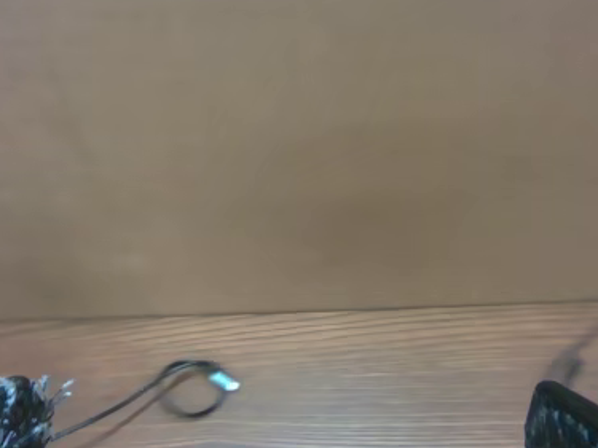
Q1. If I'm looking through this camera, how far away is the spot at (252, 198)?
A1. 495mm

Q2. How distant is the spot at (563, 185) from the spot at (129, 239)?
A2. 431mm

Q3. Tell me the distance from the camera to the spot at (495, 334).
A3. 610mm

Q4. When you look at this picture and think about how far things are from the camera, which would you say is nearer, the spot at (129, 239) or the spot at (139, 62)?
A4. the spot at (139, 62)

